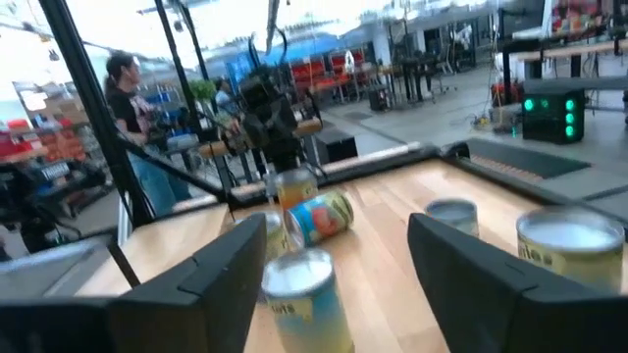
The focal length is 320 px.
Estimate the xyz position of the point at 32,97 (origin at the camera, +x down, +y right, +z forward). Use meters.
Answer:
(-0.855, -3.018, 3.394)

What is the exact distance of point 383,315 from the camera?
1.126 ft

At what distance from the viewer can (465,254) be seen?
0.246 feet

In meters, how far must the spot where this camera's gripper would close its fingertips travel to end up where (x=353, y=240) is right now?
0.410

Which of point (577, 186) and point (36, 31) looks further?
point (36, 31)

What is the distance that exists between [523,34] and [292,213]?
3.476 meters

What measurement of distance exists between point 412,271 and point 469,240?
1.137 feet

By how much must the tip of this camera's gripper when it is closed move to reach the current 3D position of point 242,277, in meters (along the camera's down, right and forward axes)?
(0.006, -0.028, -0.031)

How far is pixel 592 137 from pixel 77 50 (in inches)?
134.76

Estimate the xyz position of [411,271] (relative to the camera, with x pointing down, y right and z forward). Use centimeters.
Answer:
(12.0, 12.5, 40.3)

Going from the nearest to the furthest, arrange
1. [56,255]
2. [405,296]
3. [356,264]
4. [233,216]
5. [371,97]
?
[56,255], [405,296], [356,264], [233,216], [371,97]

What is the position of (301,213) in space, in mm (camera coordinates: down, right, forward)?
(57, -18, 501)

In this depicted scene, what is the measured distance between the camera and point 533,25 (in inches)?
113.46

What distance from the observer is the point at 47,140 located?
3.114m

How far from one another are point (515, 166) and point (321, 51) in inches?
115.05

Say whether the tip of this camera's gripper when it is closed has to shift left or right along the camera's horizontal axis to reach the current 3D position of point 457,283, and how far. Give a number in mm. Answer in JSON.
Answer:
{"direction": "right", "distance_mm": 25}

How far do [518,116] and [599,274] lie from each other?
343.2 cm

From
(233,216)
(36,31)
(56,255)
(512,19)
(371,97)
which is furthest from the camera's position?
(371,97)

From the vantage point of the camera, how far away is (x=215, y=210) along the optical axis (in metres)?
0.659

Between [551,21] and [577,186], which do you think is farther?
[551,21]

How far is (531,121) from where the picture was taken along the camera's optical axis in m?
2.831

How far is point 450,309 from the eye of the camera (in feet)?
0.267

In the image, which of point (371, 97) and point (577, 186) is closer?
point (577, 186)

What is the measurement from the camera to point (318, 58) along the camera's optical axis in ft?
14.391

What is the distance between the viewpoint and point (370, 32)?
14.477ft

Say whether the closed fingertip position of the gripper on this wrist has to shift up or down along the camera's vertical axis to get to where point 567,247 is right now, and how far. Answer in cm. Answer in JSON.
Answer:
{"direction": "down", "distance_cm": 3.4}

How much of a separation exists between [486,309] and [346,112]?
15.446ft
